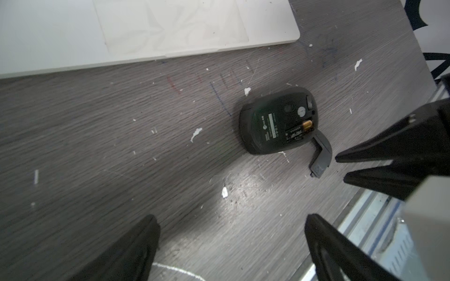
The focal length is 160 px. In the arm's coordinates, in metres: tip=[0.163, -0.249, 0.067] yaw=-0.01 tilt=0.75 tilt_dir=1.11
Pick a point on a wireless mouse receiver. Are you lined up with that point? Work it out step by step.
Wireless mouse receiver: pixel (279, 121)
Going straight down, the gripper lands at: (206, 204)
Offset right in the picture ≈ 0.062 m
Offset up in the picture ≈ 0.074 m
Picture right, in the arm's axes = (cos(yaw), sin(yaw)) = (cos(-0.01), sin(-0.01)) = (1.000, -0.010)
Picture up, in the arm's axes = (-sin(yaw), cos(yaw)) = (0.010, 1.000)
Move = offset right × picture right + offset up × picture up = 0.062 × (1.000, -0.010) + 0.074 × (0.010, 1.000) = (0.063, 0.073) m
New position = tip + move = (0.163, -0.249) + (0.063, 0.073) = (0.226, -0.176) m
Distance to move = √(0.063² + 0.073²) = 0.096 m
Lined up (within 0.02 m)? 0.096 ≥ 0.02, so no
